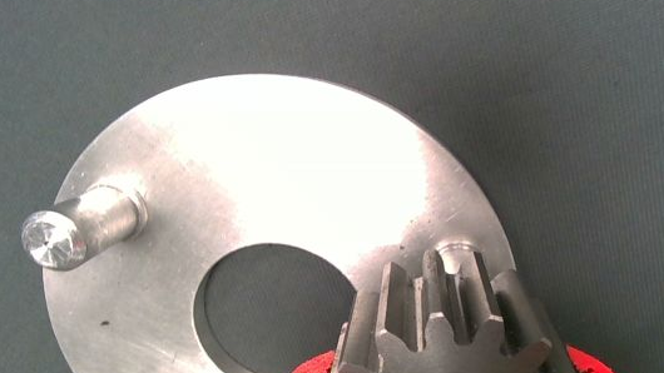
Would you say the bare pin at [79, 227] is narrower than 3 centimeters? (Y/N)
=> Y
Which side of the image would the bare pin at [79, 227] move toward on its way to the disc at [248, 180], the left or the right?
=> right
